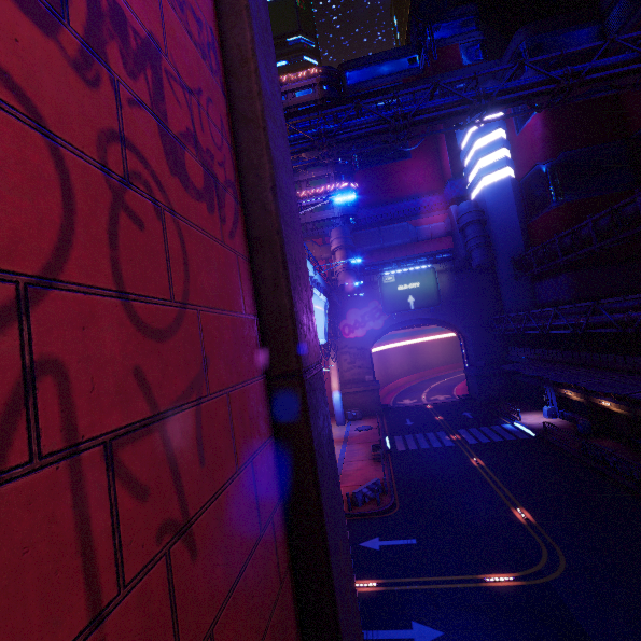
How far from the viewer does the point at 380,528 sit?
1962cm

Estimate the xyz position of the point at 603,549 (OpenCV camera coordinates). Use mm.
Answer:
(12385, 10038, 15563)

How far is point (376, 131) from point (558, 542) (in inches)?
997

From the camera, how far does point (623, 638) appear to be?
1145cm

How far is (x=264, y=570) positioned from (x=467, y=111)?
27.6 meters

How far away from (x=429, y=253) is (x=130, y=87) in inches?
1986

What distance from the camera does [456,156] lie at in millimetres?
52257

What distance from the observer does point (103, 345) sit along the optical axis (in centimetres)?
119

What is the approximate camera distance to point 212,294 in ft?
7.00

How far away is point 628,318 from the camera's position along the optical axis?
830 inches

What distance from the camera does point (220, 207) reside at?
249 centimetres

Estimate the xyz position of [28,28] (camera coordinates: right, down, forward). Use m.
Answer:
(-0.94, -0.94, 1.07)

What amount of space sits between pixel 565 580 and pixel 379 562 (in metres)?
7.49

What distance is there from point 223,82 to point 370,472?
1119 inches

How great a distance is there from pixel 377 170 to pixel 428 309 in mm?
27425

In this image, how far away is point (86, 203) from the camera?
1.21 meters

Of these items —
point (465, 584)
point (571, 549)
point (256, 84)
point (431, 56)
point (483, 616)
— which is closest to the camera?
point (256, 84)

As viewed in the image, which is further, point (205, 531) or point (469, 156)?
point (469, 156)

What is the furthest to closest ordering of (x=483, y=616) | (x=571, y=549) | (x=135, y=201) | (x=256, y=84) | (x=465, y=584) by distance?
(x=571, y=549) > (x=465, y=584) > (x=483, y=616) > (x=256, y=84) > (x=135, y=201)

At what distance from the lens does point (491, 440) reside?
1229 inches

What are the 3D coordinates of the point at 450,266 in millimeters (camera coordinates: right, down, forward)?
(17127, -7138, 45807)

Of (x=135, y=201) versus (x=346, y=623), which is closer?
(x=135, y=201)

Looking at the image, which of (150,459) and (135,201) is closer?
(150,459)
